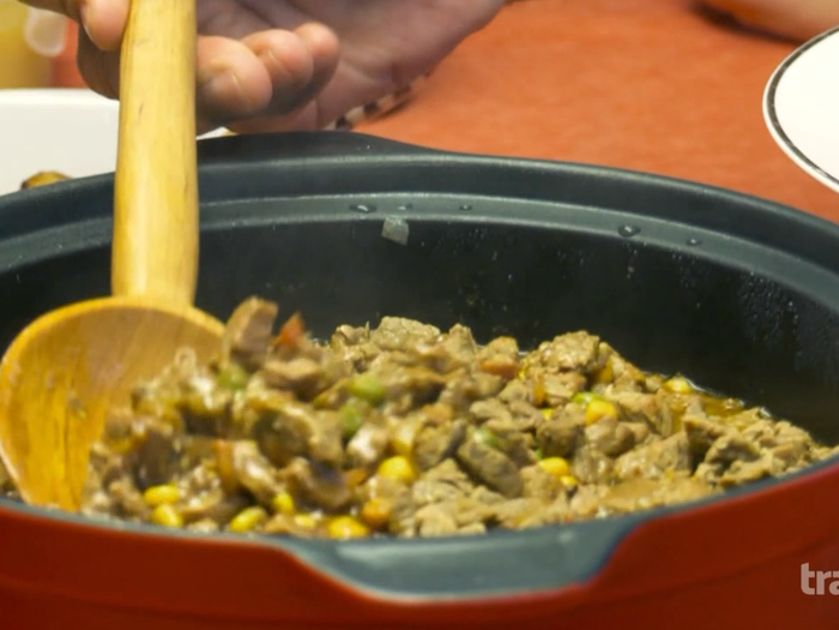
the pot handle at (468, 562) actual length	10 cm
